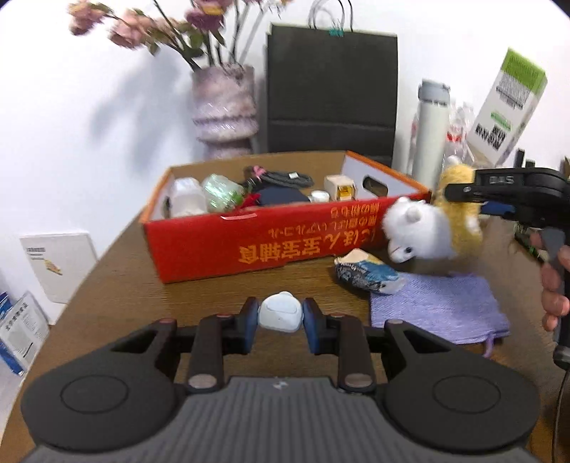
Guess how far the point at <435, 354> is from the lens.
A: 1.9 cm
B: 1.0 cm
C: 6.4 cm
D: 3.5 cm
C
Report the depth value at the point at <197, 343>.
A: 7.7 cm
B: 3.2 cm
C: 4.9 cm
A
how much farther is the point at <91, 126> compared to the point at <473, 222>
A: 31.9 cm
B: 66.5 cm
A
How far would I have to move to get from the point at <435, 354> to the point at <115, 246> in a straight line?
A: 16.8 cm
B: 11.2 cm
C: 25.1 cm
D: 37.4 cm
D
hey which is further back, the point at <115, 246> or the point at <115, 140>
A: the point at <115, 140>
B: the point at <115, 246>
A
